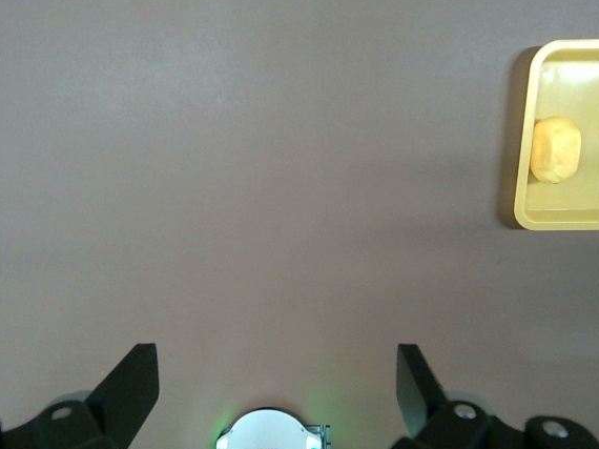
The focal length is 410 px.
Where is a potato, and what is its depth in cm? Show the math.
Position in the image: (556, 150)
Endpoints: (552, 182), (559, 117)
Size in the image = √((559 − 552)² + (182 − 117)²) = 65 px
True size ≈ 9.1 cm
Distance from the camera = focal length × true size / size in the image = 410 × 9.1 / 65 = 57.4 cm
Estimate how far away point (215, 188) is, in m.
0.62
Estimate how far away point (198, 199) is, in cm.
63.0
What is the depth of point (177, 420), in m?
0.73
